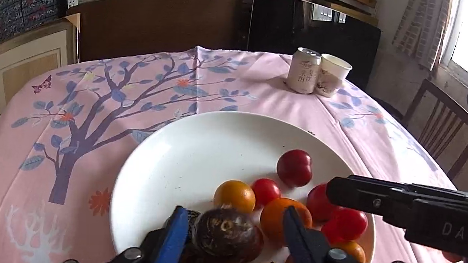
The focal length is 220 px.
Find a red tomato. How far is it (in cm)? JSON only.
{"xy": [295, 165], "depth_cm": 22.6}
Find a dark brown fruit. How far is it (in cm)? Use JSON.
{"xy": [224, 232], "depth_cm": 14.8}
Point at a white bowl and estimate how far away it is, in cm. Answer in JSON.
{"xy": [180, 165], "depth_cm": 24.1}
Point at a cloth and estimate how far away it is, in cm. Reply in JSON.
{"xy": [63, 158], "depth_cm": 23.0}
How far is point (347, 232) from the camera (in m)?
0.16
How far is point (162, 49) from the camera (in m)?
0.99
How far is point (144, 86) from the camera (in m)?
0.39
